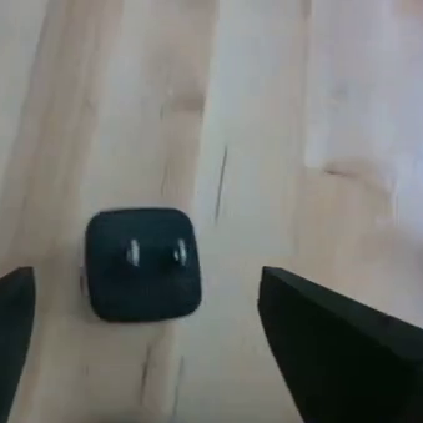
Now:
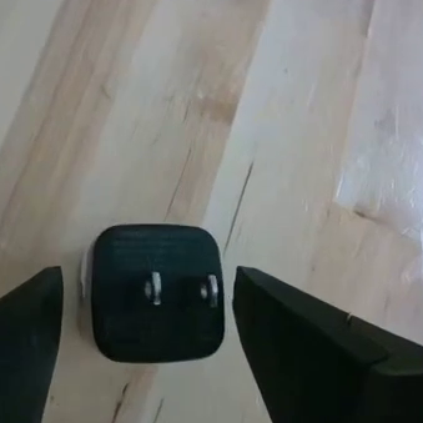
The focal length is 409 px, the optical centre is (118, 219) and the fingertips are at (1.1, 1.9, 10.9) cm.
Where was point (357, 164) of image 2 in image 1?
[320, 131]
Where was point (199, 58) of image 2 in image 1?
[164, 61]
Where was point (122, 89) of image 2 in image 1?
[103, 98]
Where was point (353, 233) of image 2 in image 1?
[327, 189]
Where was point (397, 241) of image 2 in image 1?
[367, 190]
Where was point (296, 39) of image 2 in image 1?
[248, 31]
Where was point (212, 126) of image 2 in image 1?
[187, 117]
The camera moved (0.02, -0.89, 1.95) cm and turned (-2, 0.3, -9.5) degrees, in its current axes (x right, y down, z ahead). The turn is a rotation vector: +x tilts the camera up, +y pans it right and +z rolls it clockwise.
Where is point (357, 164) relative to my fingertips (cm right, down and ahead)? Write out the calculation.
In image 1: (320, 131)
Lens distortion: small
Corrected for the turn = (320, 131) rotated by (2, -0.3, 9.5) degrees = (332, 151)
Disparity in x = 332 - 357 = -25 px
Pixels from centre = 332 - 118 = 214 px
Depth = (focal length * move right - pixels from centre * move ahead) / disparity = (409 * 0.02 - 214 * 1.95) / (-25) = (8.18 - 417.3) / (-25) = -409.12 / (-25) = 16.4 cm
Right of the camera: about 9.7 cm
Down from the camera: about -2.3 cm
From the fingertips = (right, down, depth) - fingertips = (9.7, -2.3, 16.4) - (1.1, 1.9, 10.9) = (8.6, -4.2, 5.5) cm
Is that point where the fingertips would close? no
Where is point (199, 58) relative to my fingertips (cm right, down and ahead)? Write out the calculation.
In image 1: (164, 61)
Lens distortion: small, but there's too little parallax to triangulate reliably
Depth by eye: about 15.5 cm
Right of the camera = (x - centre x) * depth / focal length = (199 - 118) * 15.5 / 409 = 3.1 cm
Down from the camera = (y - centre y) * depth / focal length = (58 - 219) * 15.5 / 409 = -6.1 cm
From the fingertips = (right, down, depth) - fingertips = (3.1, -6.1, 15.5) - (1.1, 1.9, 10.9) = (2.0, -8.0, 4.6) cm
Is that point where the fingertips would close? no
